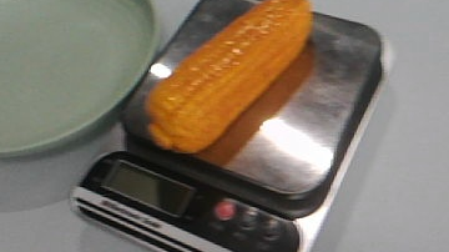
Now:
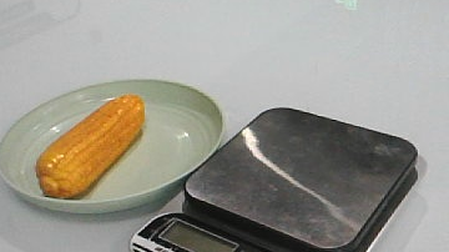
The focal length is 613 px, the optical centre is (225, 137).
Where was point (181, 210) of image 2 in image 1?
[123, 146]
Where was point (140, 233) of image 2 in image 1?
[81, 184]
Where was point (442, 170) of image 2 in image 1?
[409, 47]
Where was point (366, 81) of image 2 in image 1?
out of view
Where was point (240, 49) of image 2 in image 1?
out of view
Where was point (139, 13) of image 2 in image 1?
out of view
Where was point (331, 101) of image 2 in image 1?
out of view
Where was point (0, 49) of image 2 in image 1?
out of view
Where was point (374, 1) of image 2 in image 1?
out of view
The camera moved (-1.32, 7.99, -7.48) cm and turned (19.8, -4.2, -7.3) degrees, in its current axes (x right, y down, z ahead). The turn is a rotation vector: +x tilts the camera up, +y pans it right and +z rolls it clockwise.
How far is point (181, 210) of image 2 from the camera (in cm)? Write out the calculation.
Same point in image 1: (123, 146)
Lens distortion: small
Corrected for the turn = (123, 146) rotated by (-19.8, 4.2, 7.3) degrees = (150, 355)
Disparity in y = 355 - 210 = 145 px
Pixels from centre = 355 - 137 = 218 px
Depth = (focal length * move down - pixels from centre * move ahead) / disparity = (613 * 7.99 - 218 * (-7.48)) / 145 = (4897.87 - (-1630.64)) / 145 = 6528.51 / 145 = 45.0 cm
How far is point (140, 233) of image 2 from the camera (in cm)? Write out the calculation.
Same point in image 1: (81, 184)
Lens distortion: small
Corrected for the turn = (81, 184) rotated by (-19.8, 4.2, 7.3) degrees = (98, 391)
Disparity in y = 391 - 233 = 158 px
Pixels from centre = 391 - 137 = 254 px
Depth = (focal length * move down - pixels from centre * move ahead) / disparity = (613 * 7.99 - 254 * (-7.48)) / 158 = (4897.87 - (-1899.92)) / 158 = 6797.79 / 158 = 43.0 cm
